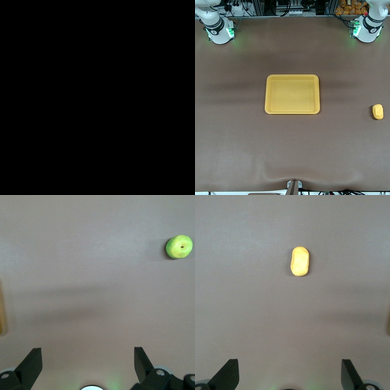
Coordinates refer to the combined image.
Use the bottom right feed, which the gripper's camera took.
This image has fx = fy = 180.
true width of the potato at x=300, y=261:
57 mm.
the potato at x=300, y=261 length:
92 mm.
